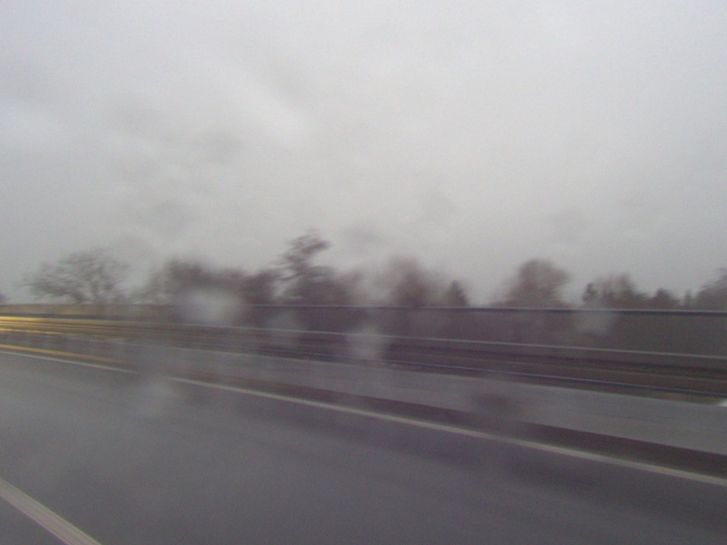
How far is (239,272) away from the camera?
3149 inches

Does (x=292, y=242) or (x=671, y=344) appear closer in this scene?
(x=671, y=344)

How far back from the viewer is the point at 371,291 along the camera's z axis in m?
34.6

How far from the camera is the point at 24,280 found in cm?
5650

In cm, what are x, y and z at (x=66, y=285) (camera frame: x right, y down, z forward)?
(-2887, 120, 5753)

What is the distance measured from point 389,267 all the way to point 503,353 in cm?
3005

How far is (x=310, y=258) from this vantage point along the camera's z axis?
128ft

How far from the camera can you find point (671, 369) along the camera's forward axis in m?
4.92

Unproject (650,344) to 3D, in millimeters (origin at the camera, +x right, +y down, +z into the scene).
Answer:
(3180, 773, 6068)

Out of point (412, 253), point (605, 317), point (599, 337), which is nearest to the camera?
point (599, 337)

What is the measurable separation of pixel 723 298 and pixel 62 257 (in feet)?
205

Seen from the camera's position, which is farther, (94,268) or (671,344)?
(94,268)

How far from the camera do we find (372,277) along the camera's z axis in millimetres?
35576

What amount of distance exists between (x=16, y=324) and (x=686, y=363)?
1708 cm

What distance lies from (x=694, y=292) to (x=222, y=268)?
62.7 meters

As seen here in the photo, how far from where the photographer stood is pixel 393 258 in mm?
36285

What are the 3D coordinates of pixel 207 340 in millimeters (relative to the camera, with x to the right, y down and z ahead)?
(-2732, 1170, 10225)

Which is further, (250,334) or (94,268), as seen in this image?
(94,268)

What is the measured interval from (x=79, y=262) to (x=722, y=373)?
6346 centimetres

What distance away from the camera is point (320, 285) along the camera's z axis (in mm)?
38856

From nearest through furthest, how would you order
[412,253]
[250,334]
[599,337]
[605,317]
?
[599,337]
[605,317]
[250,334]
[412,253]

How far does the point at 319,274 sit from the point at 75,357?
25.4m

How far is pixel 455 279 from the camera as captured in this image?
36.9m
